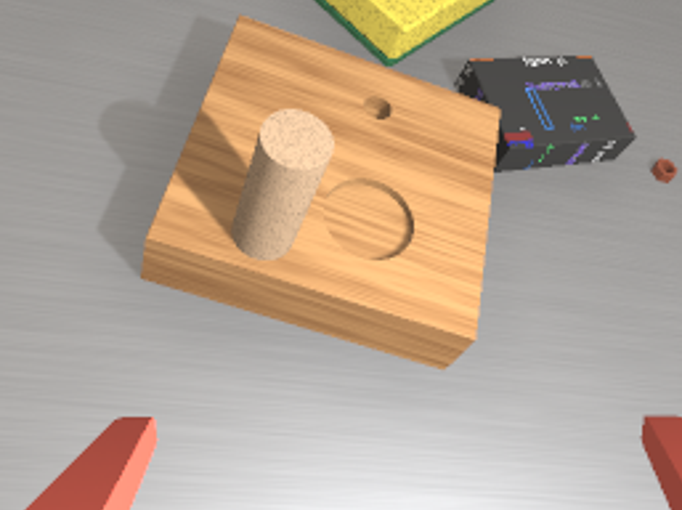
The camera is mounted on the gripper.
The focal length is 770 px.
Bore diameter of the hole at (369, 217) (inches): 1.7 in
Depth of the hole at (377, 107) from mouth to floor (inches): 0.4 in
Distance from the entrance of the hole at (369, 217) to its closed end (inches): 0.2 in
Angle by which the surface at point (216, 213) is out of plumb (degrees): 89 deg
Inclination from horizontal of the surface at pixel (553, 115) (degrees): 0 deg
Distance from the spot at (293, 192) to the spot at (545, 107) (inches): 8.3 in
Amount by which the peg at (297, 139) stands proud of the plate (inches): 2.6 in
